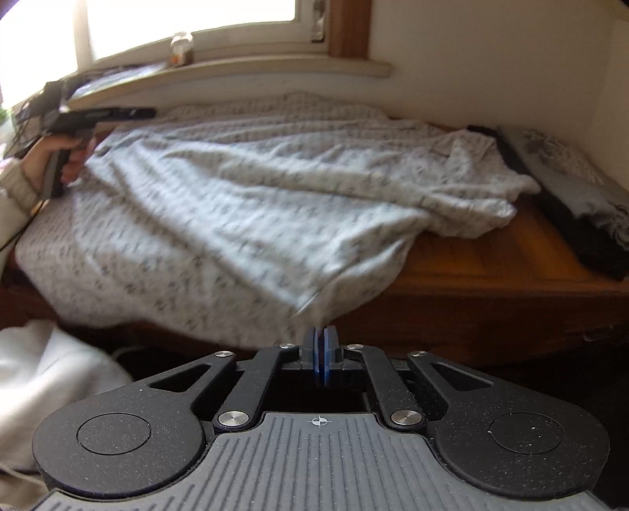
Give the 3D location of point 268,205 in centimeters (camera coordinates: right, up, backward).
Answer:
(-5.4, 5.9, -29.6)

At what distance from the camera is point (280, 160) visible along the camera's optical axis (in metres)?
0.351

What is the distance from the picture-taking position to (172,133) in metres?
0.430

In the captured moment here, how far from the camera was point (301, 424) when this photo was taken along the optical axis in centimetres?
5.5

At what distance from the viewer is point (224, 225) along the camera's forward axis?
0.273 meters

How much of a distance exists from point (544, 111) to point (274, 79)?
0.603 meters

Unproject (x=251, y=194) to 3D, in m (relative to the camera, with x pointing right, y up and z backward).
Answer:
(-0.075, 0.074, -0.306)

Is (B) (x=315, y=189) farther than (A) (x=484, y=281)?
Yes

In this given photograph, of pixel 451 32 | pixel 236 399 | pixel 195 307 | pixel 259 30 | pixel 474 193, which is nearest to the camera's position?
pixel 236 399

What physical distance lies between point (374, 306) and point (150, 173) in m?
0.345

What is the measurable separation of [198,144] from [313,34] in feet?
1.224

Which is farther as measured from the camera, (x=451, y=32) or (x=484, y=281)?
(x=451, y=32)

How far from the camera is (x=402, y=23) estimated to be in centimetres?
38.8

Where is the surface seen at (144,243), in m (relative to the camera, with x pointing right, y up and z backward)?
(-0.182, 0.021, -0.266)

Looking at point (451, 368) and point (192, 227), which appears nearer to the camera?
point (451, 368)

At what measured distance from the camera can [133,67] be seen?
50.0 centimetres

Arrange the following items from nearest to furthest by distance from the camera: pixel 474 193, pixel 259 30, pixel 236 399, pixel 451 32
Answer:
pixel 236 399 → pixel 474 193 → pixel 451 32 → pixel 259 30

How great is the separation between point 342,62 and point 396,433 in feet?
1.794

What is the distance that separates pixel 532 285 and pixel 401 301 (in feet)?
0.500

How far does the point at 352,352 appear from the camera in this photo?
3.86 inches

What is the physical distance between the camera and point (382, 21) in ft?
1.278

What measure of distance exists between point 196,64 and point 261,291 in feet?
1.741

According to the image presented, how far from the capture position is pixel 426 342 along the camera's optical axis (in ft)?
0.985
